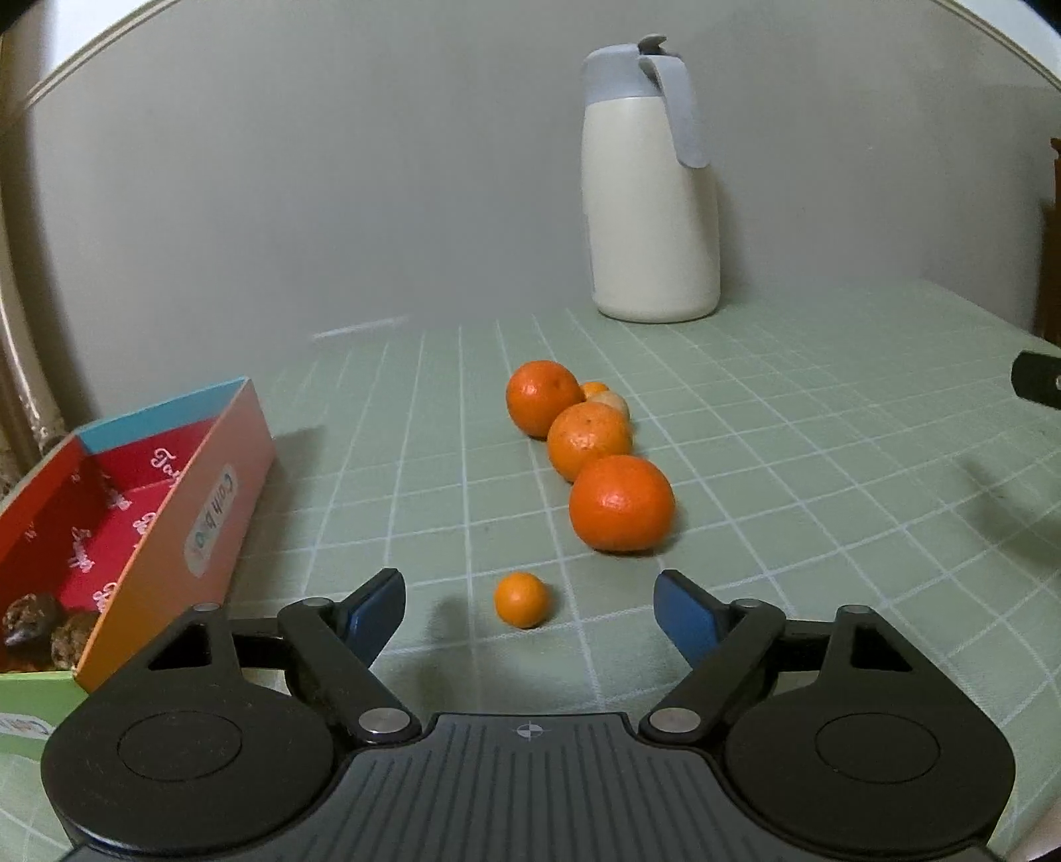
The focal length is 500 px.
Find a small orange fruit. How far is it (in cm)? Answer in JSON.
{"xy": [522, 599], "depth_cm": 16.6}
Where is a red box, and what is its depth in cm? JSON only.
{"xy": [132, 505], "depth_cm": 27.5}
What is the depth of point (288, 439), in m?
0.339
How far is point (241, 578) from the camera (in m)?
0.209
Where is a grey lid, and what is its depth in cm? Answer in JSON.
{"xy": [615, 77], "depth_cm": 34.1}
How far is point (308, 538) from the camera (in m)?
0.234
